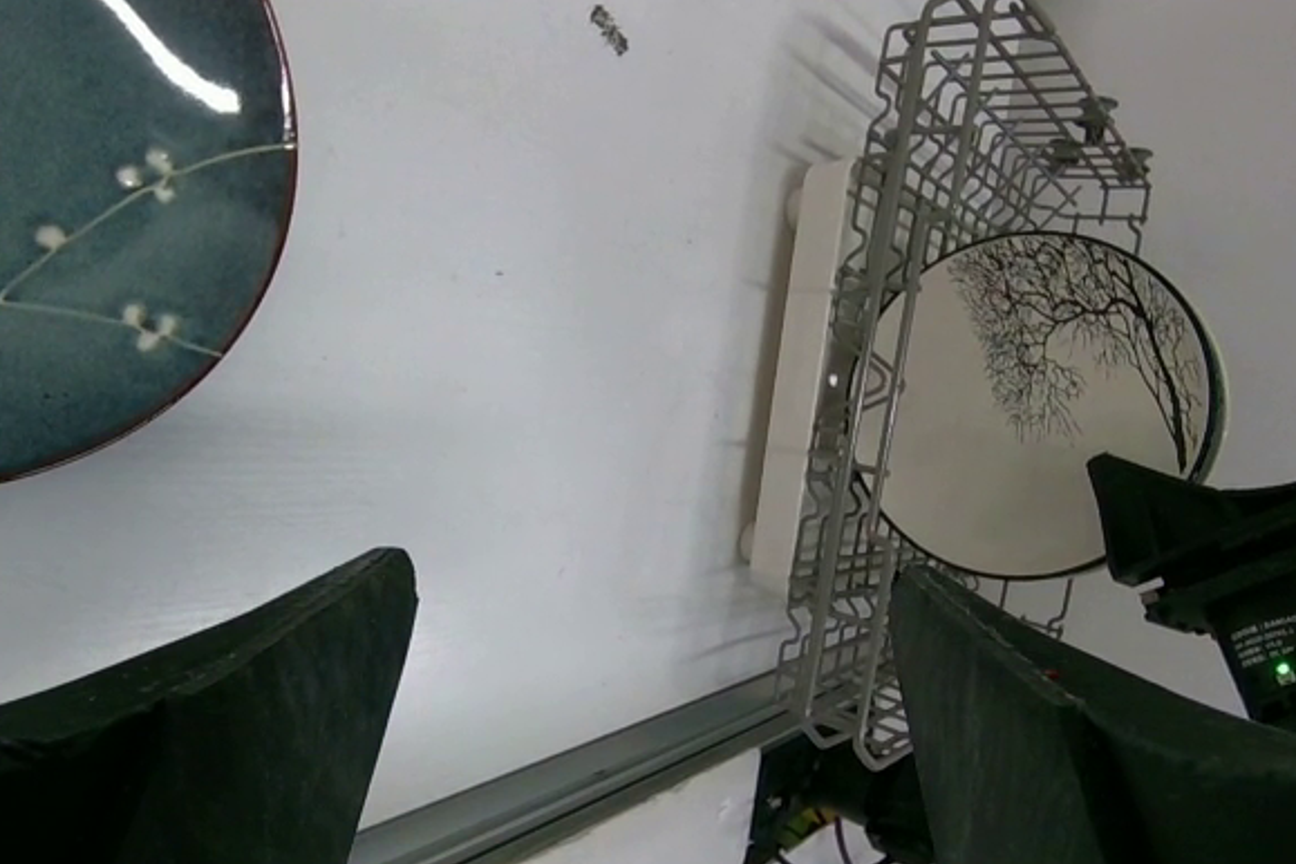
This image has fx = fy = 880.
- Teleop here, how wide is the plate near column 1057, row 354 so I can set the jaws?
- 0.181 m
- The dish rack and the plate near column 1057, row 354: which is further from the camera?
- The dish rack
